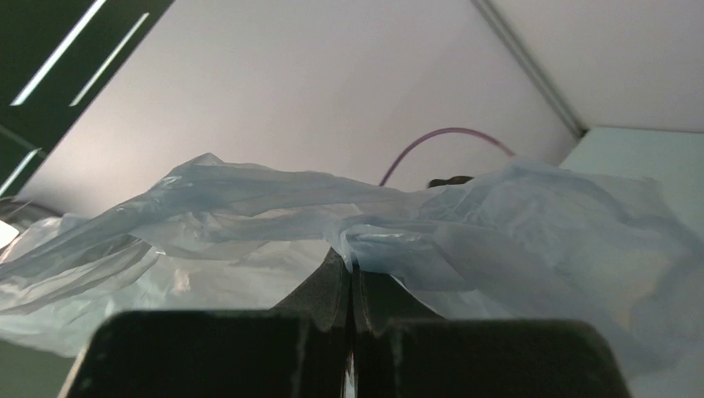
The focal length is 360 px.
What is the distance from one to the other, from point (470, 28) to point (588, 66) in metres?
0.28

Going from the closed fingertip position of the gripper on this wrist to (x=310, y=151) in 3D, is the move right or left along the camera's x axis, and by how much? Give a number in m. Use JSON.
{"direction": "left", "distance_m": 0.104}

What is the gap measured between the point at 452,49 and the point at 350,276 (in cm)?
89.9

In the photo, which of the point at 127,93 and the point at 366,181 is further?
the point at 366,181

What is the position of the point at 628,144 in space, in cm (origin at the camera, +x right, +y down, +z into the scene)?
(65.1, -13.0, 84.2)

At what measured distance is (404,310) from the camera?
0.07 metres

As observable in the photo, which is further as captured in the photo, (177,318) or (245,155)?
(245,155)

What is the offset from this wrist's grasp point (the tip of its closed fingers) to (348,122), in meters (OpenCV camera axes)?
(-0.015, -0.200, 0.703)

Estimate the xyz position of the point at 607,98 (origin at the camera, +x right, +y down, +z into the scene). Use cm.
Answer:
(59.9, -24.0, 84.1)

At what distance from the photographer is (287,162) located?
83.9cm

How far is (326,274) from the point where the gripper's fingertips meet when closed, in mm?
53

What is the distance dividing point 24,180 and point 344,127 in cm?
66.6

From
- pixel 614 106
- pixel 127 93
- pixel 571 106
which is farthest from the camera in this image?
pixel 571 106

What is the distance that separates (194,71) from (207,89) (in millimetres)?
42

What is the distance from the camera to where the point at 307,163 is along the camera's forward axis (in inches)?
33.55

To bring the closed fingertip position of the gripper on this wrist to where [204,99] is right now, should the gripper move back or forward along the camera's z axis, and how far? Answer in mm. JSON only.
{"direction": "forward", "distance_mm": 608}

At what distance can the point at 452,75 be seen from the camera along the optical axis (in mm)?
891

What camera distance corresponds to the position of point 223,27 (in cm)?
73.2

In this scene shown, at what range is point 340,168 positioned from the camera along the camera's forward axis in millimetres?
877

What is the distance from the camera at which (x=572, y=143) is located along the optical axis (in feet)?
3.42

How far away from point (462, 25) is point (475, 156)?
13.00 inches

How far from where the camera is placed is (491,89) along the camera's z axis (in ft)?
3.05

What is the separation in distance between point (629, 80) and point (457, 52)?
36.9cm

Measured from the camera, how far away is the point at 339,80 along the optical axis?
821 mm

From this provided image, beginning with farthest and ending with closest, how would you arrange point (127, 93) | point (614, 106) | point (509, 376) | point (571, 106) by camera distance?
point (571, 106)
point (614, 106)
point (127, 93)
point (509, 376)

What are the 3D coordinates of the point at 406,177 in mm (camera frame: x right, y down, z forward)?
(133, -58, 930)

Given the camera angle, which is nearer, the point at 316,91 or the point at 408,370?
the point at 408,370
